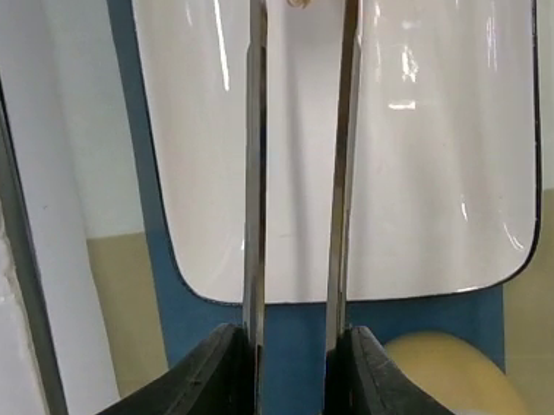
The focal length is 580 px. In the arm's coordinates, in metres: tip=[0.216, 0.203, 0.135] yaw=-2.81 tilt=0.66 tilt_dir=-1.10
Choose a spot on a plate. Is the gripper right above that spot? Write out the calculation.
Plate: at (446, 162)
Going straight down, the gripper lands at: (329, 259)
Offset right in the image ≈ 0.048 m
Offset up in the image ≈ 0.041 m
Image right, in the arm's axes = (cos(yaw), sin(yaw)) = (cos(-2.81), sin(-2.81)) = (-0.946, -0.326)
Image up, in the arm's axes = (-sin(yaw), cos(yaw)) = (0.326, -0.946)
Move = offset right · image right + offset up · image up = 0.048 · (-0.946, -0.326) + 0.041 · (0.326, -0.946) = (-0.032, -0.054) m
Goal = tip + move = (0.216, 0.203) + (-0.032, -0.054) = (0.184, 0.149) m
Distance to move = √((-0.032)² + (-0.054)²) = 0.063 m
Lined up (within 0.02 m)? 0.063 ≥ 0.02, so no
